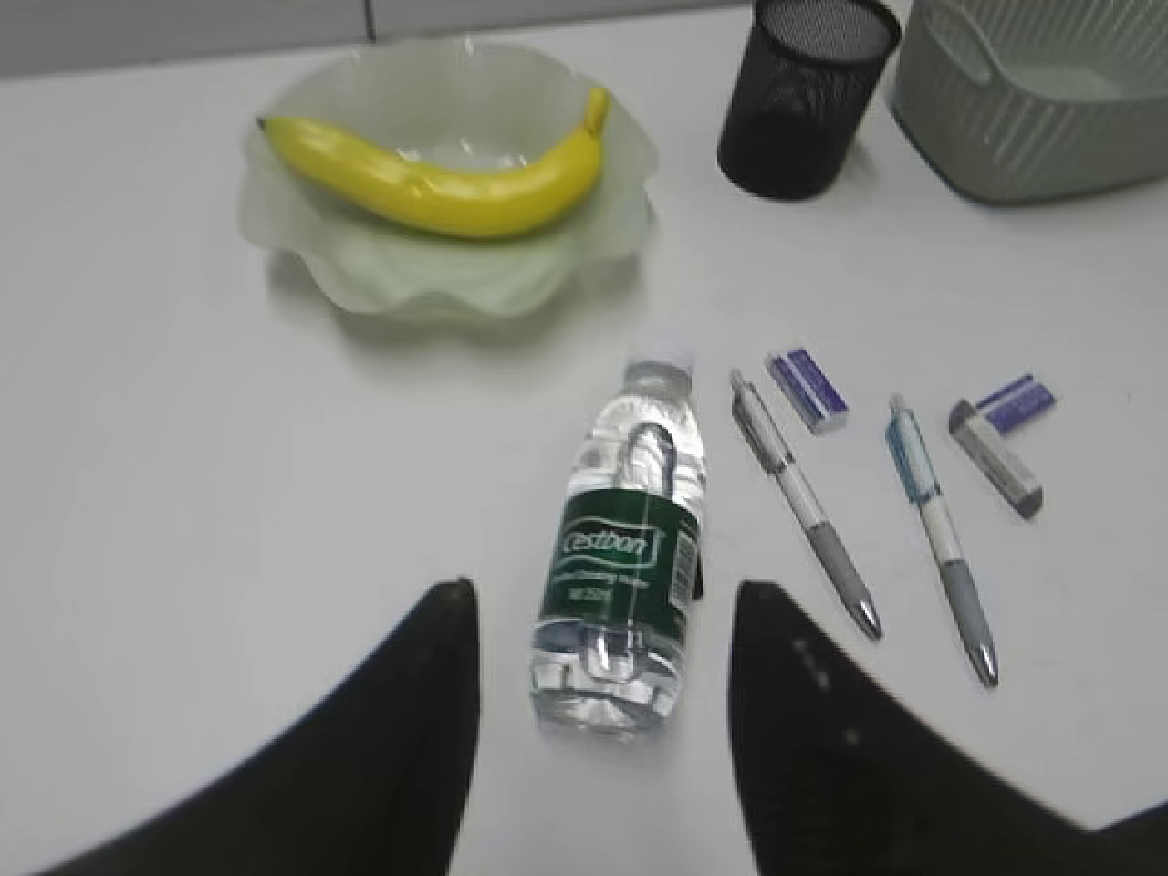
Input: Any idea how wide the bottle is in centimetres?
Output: Something like 5.8 centimetres.
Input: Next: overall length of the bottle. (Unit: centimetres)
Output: I'd put the bottle at 16.4 centimetres.
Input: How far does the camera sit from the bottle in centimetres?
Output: I'd say 34.6 centimetres.
